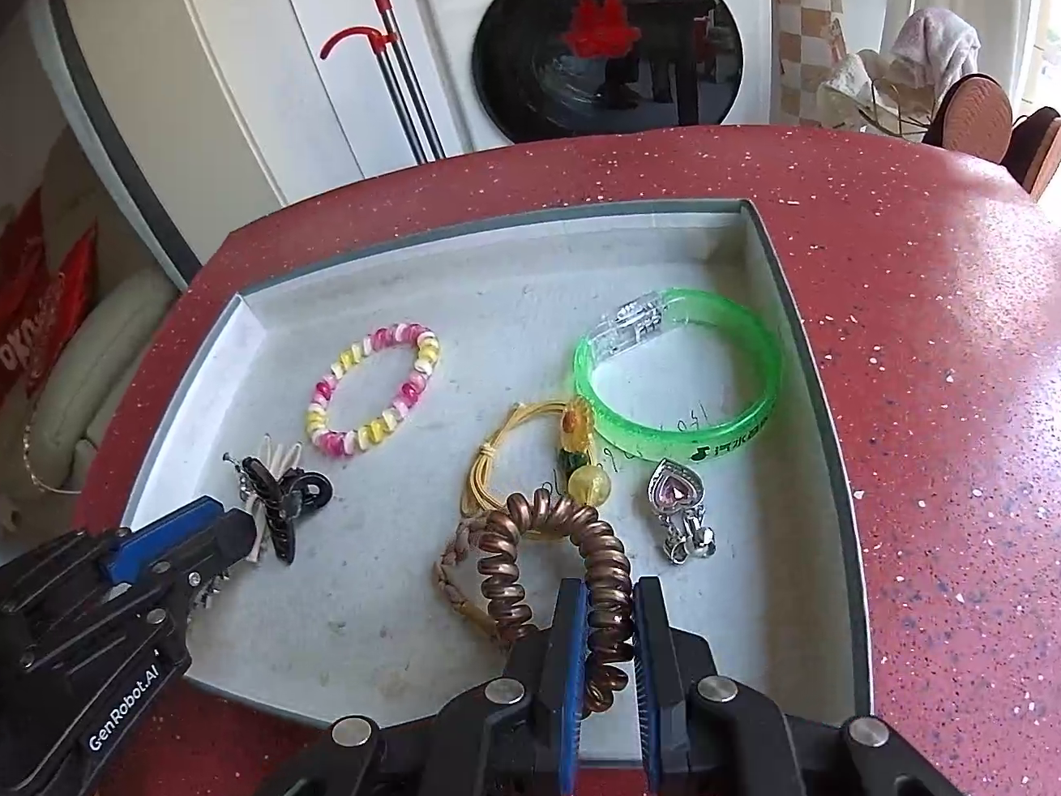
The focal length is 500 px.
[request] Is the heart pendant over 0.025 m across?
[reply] No.
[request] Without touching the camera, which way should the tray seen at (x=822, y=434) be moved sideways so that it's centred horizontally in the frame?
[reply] left
